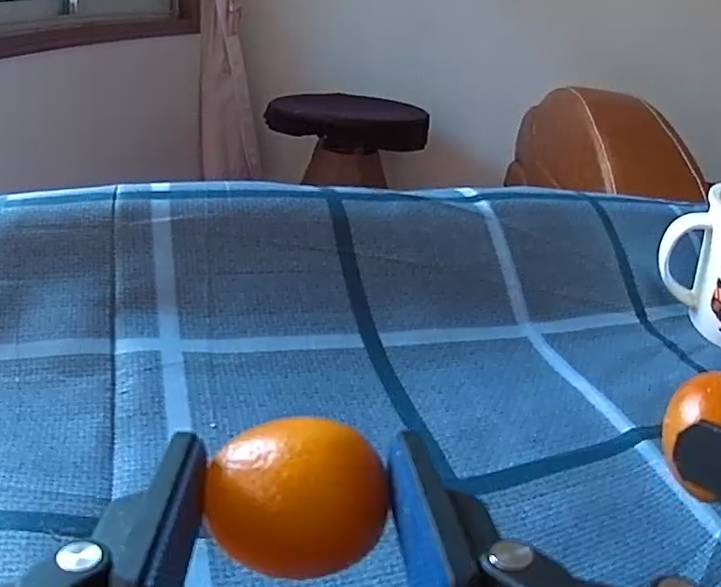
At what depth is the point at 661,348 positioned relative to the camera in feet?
1.130

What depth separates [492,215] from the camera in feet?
1.219

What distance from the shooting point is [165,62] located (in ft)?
6.263

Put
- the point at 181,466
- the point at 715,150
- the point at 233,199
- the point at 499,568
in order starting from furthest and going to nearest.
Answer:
the point at 715,150 → the point at 233,199 → the point at 181,466 → the point at 499,568

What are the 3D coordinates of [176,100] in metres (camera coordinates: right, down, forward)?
(-0.695, -0.748, 2.027)

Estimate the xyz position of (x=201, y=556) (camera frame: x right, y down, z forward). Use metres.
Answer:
(-0.053, 0.091, 0.177)

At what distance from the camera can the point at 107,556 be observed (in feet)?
0.238

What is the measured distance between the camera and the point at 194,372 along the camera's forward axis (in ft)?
0.846

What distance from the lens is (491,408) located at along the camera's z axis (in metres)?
0.270

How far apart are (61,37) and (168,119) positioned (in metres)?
0.696

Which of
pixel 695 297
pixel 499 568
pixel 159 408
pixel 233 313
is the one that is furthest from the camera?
pixel 695 297

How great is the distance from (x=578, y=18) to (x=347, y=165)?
1.176 m

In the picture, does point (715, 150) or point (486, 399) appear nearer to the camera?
point (486, 399)

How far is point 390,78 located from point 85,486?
2348mm

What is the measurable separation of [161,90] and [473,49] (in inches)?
49.70

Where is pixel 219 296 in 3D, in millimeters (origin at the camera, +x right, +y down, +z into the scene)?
(-75, 2, 297)

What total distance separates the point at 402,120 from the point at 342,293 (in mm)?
1708

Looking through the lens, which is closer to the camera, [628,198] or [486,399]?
[486,399]

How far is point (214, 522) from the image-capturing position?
0.354 feet

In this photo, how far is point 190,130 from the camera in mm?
2191

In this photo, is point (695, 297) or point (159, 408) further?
point (695, 297)

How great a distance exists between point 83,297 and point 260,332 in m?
0.096

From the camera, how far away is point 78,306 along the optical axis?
0.269 meters
